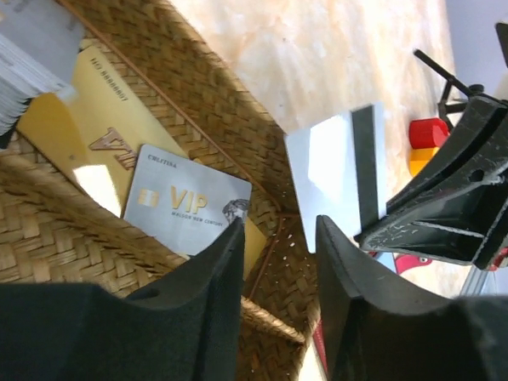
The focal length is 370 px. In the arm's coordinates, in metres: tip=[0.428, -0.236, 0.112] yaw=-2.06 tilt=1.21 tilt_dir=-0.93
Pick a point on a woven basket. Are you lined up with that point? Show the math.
Woven basket: pixel (12, 227)
Where the gripper would land if lowered straight down: (167, 225)
Offset right in the picture ≈ -0.073 m
Offset up in the picture ≈ -0.001 m
Picture right, in the arm's axes = (cos(yaw), sin(yaw)) = (cos(-2.06), sin(-2.06)) = (-0.470, -0.883)
Picture up, in the arm's axes = (-sin(yaw), cos(yaw)) = (0.883, -0.470)
Move = offset right * picture right + offset up * picture up = -0.073 * (-0.470, -0.883) + (-0.001) * (0.883, -0.470) = (0.033, 0.065) m
New position = tip + move = (0.428, -0.236) + (0.033, 0.065) = (0.461, -0.171) m
Distance to move = sqrt(0.033^2 + 0.065^2) = 0.073 m
Lined up (within 0.02 m)? 0.073 >= 0.02, so no
